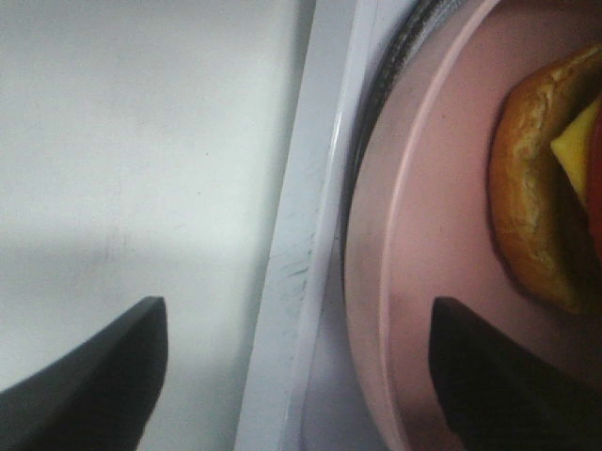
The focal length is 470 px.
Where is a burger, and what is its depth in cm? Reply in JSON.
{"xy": [545, 193], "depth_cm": 16.5}
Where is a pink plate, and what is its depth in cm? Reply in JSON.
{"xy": [428, 244], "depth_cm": 17.3}
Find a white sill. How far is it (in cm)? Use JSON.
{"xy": [301, 236], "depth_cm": 16.2}
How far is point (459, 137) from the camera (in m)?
0.173
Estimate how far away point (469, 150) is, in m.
0.176
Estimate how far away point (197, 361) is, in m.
0.188
